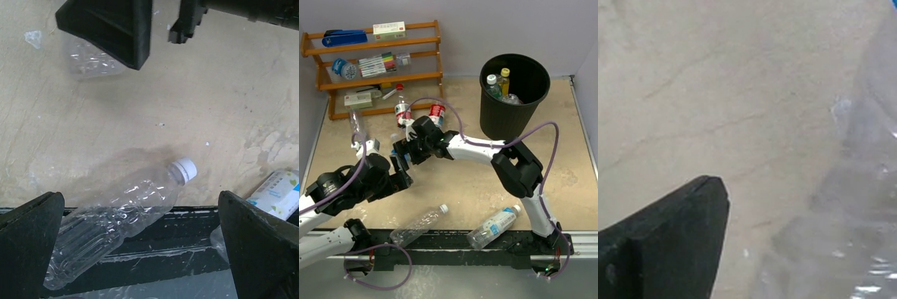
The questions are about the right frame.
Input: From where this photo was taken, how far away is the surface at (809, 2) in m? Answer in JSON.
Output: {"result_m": 0.218}
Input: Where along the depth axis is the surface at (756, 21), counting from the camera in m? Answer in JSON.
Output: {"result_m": 0.237}
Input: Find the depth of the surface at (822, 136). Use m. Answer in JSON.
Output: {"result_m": 0.224}
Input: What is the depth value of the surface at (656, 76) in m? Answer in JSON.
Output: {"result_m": 0.283}
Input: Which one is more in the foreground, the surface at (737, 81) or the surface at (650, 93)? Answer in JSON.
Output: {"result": "surface at (737, 81)"}
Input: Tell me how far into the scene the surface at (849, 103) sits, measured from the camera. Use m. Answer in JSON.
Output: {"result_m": 0.213}
